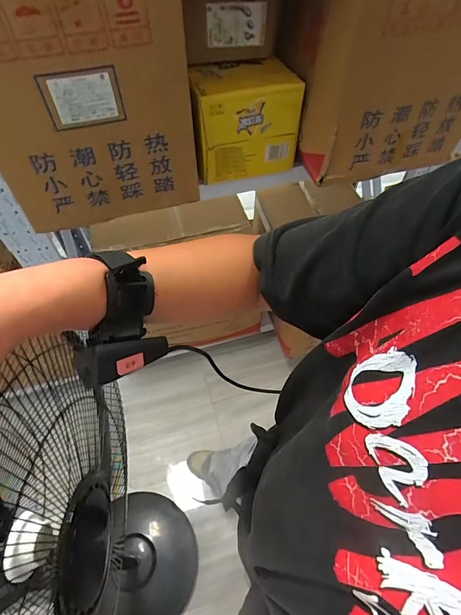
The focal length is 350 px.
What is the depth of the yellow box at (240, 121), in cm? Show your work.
Opposite edges: (249, 62), (249, 178)
Actual span ≈ 28.1 cm
Span in pixels = 178 - 62 = 116 px
Distance from the camera = focal length × actual span / span in pixels = 350 × 28.1 / 116 = 84.8 cm
